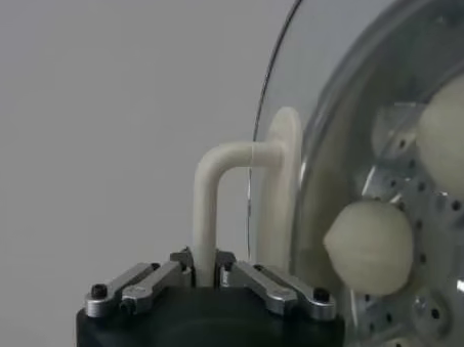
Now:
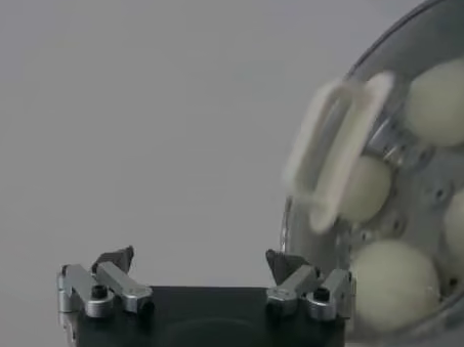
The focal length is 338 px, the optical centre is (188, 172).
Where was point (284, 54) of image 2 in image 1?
[222, 94]
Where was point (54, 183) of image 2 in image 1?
[34, 323]
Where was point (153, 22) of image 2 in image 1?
[62, 119]
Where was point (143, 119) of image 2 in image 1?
[97, 223]
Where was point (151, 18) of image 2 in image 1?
[59, 116]
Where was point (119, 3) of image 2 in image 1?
[18, 114]
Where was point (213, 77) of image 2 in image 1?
[153, 151]
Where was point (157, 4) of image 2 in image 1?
[59, 98]
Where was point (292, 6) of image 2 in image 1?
[209, 38]
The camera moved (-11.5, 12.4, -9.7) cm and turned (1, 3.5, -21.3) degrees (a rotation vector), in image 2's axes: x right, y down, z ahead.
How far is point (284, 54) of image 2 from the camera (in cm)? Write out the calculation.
Match in image 1: (222, 94)
Lens distortion: small
Corrected for the turn = (222, 94) rotated by (-1, -3.5, 21.3) degrees = (226, 114)
Disparity in y = 114 - 54 = 60 px
Pixels from centre = 114 - 172 = -58 px
Depth = (focal length * move down - pixels from centre * move ahead) / disparity = (338 * 12.4 - (-58) * (-9.7)) / 60 = (4191.2 - 562.6) / 60 = 3628.6 / 60 = 60.5 cm
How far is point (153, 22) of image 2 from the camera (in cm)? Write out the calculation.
Match in image 1: (62, 119)
Lens distortion: small
Corrected for the turn = (62, 119) rotated by (-1, -3.5, 21.3) degrees = (67, 77)
Disparity in x = 67 - 153 = -86 px
Pixels from centre = 67 - 188 = -121 px
Depth = (focal length * move right - pixels from centre * move ahead) / disparity = (338 * (-11.5) - (-121) * (-9.7)) / (-86) = (-3887 - 1173.7) / (-86) = -5060.7 / (-86) = 58.8 cm
